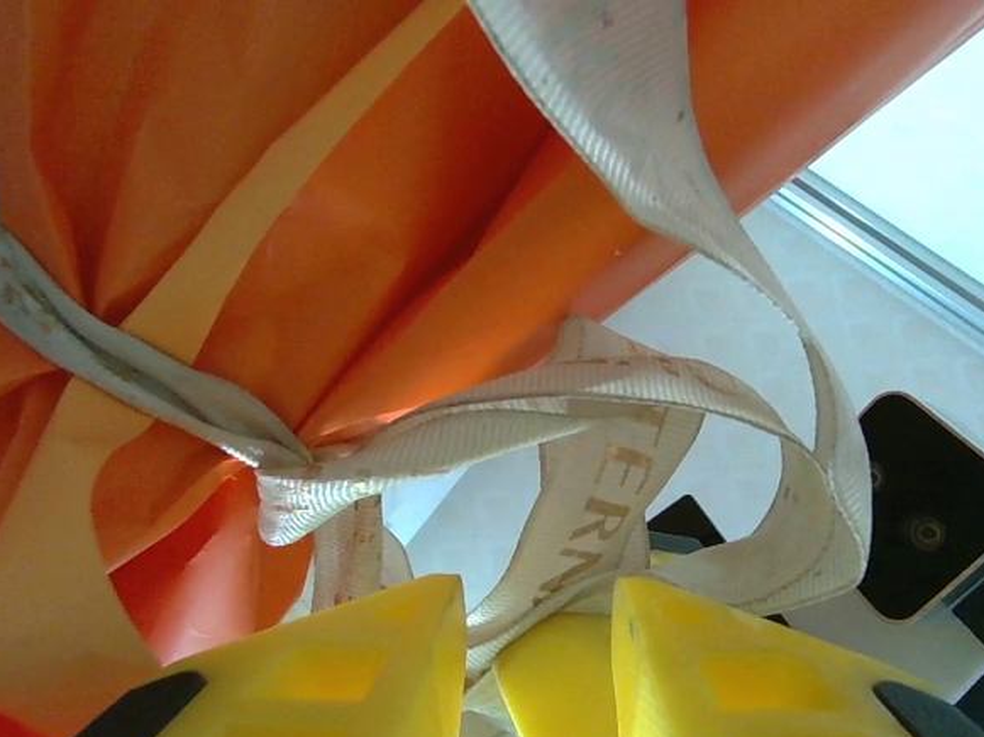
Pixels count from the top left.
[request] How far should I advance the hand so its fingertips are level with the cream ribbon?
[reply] 1.3 cm forward.
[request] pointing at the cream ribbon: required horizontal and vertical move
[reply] Slide 1.0 cm to the right and 2.6 cm up.
